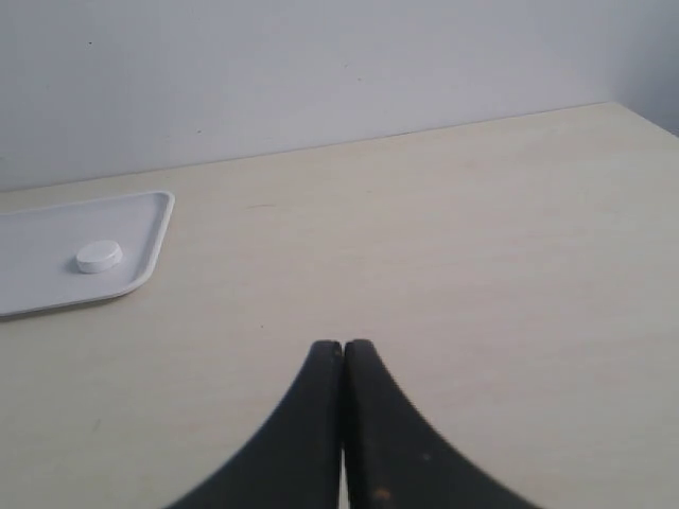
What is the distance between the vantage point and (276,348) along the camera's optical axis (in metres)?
0.389

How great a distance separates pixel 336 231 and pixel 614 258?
244mm

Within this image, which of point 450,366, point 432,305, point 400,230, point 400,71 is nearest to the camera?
point 450,366

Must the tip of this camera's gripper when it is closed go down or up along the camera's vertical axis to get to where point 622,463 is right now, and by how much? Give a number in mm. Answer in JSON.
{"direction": "down", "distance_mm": 93}

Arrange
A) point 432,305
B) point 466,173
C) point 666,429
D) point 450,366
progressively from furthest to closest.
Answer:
point 466,173 → point 432,305 → point 450,366 → point 666,429

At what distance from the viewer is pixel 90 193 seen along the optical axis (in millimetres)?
644

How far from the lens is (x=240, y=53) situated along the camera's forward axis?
0.622 m

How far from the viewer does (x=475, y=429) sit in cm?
31.7

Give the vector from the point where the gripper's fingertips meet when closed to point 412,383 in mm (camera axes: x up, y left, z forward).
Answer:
(-66, -48, 230)

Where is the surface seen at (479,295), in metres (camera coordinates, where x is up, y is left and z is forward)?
(-0.049, -0.112, 0.417)

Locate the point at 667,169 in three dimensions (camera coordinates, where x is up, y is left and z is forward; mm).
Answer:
(68, -344, 551)

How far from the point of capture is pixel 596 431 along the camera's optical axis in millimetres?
309

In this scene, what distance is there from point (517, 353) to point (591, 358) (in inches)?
1.86

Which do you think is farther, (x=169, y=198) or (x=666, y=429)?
(x=169, y=198)

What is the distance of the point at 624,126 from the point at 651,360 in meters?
0.396

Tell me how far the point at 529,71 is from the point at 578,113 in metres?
0.089

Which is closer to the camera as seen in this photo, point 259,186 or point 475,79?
point 259,186

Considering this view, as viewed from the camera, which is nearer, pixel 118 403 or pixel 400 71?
pixel 118 403

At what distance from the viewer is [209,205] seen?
0.586m

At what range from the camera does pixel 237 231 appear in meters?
0.533

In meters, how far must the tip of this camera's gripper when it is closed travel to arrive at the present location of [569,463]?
0.235

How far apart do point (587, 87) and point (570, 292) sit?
0.405 m

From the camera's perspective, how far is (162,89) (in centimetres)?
63.6

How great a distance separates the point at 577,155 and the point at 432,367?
36.3 centimetres

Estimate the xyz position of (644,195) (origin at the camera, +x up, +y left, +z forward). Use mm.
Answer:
(37, -297, 513)

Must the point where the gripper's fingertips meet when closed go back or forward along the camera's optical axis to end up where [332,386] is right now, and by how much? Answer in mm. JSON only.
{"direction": "back", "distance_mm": 26}

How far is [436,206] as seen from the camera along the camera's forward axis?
0.535 meters
